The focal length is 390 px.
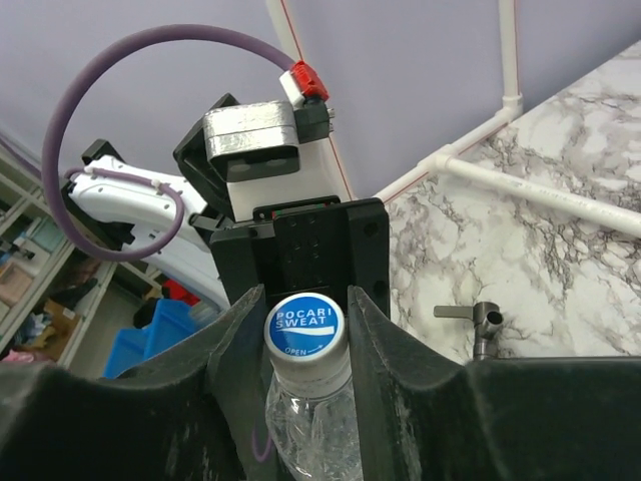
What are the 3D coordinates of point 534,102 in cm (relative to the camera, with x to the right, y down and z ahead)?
(39.0, -26.0, 71.9)

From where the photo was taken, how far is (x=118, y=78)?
611 millimetres

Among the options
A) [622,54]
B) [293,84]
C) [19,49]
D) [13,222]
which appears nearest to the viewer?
[293,84]

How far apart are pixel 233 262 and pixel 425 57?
1.993ft

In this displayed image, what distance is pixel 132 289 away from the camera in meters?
2.706

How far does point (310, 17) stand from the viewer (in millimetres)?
609

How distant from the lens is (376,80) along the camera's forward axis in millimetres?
678

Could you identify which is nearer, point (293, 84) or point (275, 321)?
point (275, 321)

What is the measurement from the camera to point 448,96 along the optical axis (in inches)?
27.93

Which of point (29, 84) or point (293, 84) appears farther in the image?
point (29, 84)

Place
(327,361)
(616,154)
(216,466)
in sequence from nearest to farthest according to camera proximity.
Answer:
(216,466), (327,361), (616,154)

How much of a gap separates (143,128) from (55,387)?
720mm

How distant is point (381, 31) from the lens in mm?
632

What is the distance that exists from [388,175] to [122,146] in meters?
0.493

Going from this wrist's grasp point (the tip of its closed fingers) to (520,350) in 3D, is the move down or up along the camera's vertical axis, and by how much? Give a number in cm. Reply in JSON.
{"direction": "down", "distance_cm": 10.3}

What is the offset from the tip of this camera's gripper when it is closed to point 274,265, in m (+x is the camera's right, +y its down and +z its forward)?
(-0.022, -0.007, 0.075)

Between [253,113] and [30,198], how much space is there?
102.31 inches

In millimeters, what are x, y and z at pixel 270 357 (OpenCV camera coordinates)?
(-18, 40, 138)

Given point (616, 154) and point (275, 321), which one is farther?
point (616, 154)

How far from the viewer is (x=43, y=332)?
195.3 cm

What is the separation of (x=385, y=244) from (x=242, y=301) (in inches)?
3.98

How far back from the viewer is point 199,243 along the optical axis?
0.376m

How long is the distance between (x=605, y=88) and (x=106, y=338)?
261.2 cm

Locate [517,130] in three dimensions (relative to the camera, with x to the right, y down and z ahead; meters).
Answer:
(0.340, -0.197, 0.683)

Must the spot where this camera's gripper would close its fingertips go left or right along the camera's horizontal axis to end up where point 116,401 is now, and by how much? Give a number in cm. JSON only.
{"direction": "left", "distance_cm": 1.7}

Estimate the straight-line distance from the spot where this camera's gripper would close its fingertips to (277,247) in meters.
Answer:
0.070

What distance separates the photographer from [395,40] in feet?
2.108
